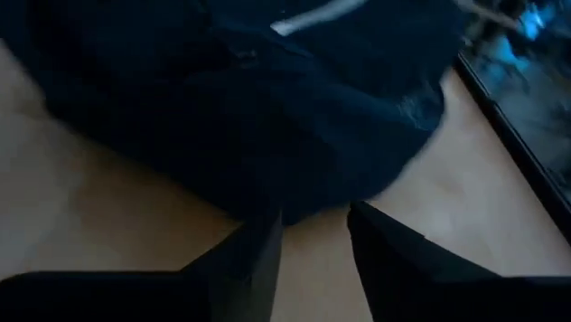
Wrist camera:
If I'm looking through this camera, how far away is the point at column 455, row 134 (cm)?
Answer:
The camera is 41.0 cm from the point at column 455, row 134.
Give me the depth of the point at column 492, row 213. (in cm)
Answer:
Roughly 31.8 cm.
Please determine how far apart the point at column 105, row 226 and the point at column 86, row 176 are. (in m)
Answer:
roughly 0.041 m
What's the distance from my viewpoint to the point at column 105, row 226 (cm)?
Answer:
Depth: 17.5 cm.
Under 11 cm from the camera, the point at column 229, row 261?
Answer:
yep
